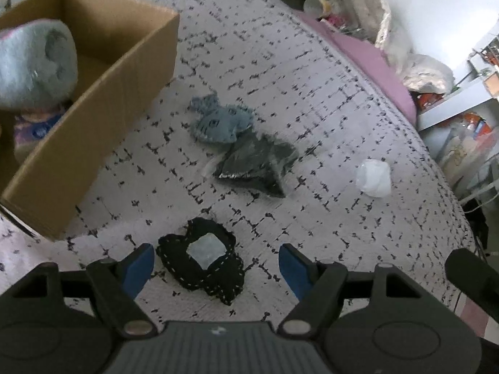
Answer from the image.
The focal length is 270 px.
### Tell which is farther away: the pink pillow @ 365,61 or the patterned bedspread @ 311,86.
pink pillow

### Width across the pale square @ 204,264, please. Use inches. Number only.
0.9

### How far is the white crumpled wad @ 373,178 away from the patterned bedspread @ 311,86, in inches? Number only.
6.2

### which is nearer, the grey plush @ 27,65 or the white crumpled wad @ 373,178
grey plush

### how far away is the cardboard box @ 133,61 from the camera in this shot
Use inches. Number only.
6.5

